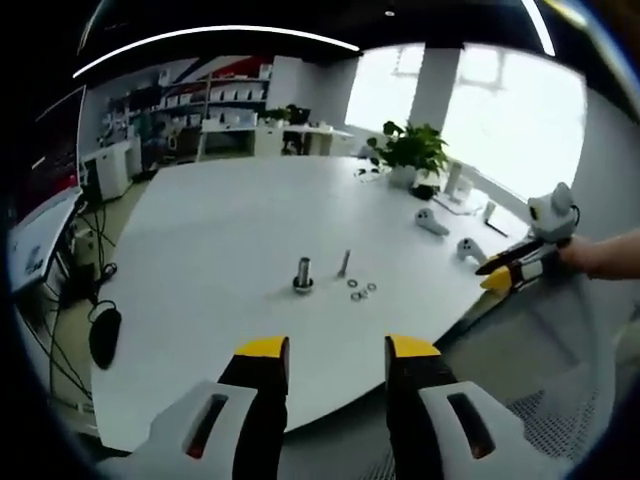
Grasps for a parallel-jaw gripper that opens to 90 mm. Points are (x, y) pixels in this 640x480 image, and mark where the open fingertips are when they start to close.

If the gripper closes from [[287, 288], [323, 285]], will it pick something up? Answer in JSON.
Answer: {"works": false, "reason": "misses"}

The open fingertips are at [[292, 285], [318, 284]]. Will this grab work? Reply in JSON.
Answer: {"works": false, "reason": "misses"}

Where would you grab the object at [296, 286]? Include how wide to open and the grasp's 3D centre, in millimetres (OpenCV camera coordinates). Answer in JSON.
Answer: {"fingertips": [[285, 275], [320, 274]], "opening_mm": 59, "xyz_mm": [-52, 50, 350]}

